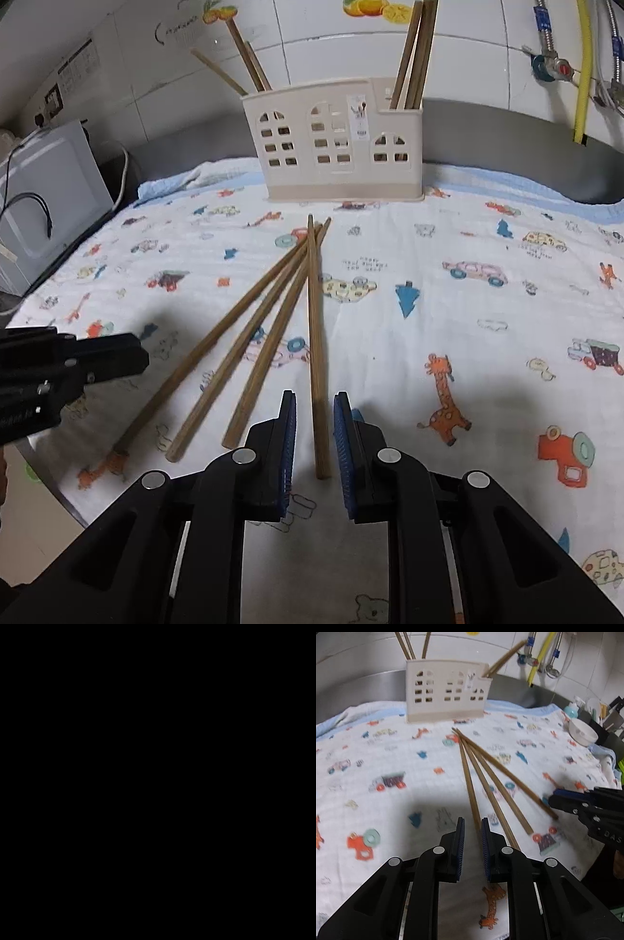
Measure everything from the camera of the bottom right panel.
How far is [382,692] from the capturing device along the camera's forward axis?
0.276 metres

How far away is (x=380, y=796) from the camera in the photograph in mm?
156

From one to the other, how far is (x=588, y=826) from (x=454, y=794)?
15.6cm

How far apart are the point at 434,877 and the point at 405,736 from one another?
247mm

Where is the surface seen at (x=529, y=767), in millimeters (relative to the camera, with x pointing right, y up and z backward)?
(104, 32, -239)

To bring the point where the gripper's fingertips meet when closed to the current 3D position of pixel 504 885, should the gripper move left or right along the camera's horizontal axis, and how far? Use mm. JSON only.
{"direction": "right", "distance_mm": 31}

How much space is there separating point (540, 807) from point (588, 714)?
557 mm

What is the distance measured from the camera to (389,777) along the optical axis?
0.582 ft

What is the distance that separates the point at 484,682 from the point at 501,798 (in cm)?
25.9

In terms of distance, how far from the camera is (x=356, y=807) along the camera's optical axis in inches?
5.44

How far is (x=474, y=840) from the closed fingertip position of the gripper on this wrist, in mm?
27

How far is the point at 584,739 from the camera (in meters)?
0.365

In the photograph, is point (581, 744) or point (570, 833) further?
point (581, 744)

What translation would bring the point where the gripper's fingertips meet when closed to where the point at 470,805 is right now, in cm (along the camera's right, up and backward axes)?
(-0.1, 1.1, -4.1)

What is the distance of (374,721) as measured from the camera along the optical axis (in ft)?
0.877

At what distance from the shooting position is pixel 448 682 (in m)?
0.234

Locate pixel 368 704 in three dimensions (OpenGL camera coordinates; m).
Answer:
(-0.265, 0.211, -0.266)

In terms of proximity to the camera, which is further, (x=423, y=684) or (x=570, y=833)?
(x=423, y=684)

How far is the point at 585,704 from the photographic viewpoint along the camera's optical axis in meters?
0.393

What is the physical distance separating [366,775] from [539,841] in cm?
24.4

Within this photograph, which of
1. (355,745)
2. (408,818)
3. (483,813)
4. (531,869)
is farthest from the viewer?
(355,745)

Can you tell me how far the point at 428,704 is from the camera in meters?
0.259

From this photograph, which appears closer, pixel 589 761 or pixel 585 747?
pixel 589 761

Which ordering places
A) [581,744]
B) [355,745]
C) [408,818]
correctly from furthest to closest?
[581,744] > [355,745] > [408,818]

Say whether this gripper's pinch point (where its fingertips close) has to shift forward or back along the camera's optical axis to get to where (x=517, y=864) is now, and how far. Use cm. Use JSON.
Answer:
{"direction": "back", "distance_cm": 6.6}

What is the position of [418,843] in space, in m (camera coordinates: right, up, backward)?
(-0.052, -0.058, -0.132)

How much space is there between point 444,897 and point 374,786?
0.156 meters
